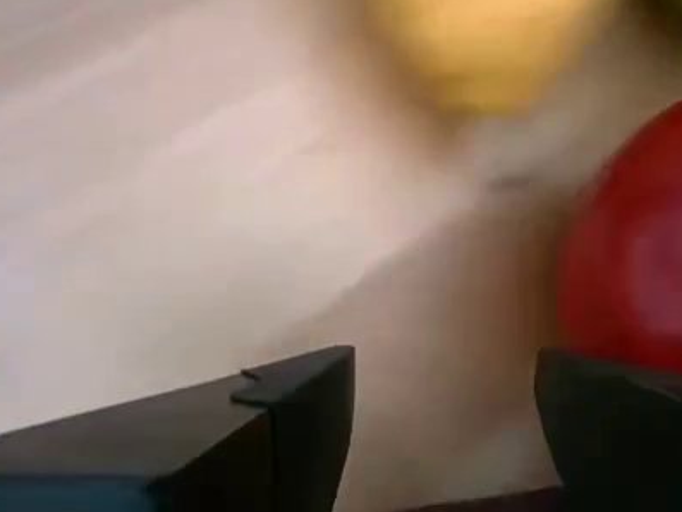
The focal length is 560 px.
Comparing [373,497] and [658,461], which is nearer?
[658,461]

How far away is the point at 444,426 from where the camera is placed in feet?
0.466

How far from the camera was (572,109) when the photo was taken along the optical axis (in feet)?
0.554

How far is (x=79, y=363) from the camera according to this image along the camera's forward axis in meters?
0.132

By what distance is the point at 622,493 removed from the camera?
0.219 feet

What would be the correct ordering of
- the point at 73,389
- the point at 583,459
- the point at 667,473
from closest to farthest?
the point at 667,473 < the point at 583,459 < the point at 73,389

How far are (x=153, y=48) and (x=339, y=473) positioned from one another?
0.391 ft

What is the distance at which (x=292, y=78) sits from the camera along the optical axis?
16.0cm

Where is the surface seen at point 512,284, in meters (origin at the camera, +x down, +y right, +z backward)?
(0.008, 0.049, -0.155)

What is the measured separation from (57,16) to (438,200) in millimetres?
108

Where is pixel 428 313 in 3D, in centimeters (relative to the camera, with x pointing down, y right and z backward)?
(1.6, 2.4, -15.1)

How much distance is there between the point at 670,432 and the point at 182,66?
0.460 feet

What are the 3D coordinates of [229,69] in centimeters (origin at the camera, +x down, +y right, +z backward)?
(-5.0, -3.0, -15.5)

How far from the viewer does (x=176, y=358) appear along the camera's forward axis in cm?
13.7

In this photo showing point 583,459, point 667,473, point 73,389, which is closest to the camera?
point 667,473

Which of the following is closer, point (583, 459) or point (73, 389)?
point (583, 459)

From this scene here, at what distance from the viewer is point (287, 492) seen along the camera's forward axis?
0.206ft

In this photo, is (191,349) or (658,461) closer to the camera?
(658,461)

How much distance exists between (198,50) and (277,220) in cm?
5.0

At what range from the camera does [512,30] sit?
0.125 meters

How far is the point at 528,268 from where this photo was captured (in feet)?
0.515

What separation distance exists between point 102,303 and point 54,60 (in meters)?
0.061

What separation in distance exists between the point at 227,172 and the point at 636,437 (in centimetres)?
11.6
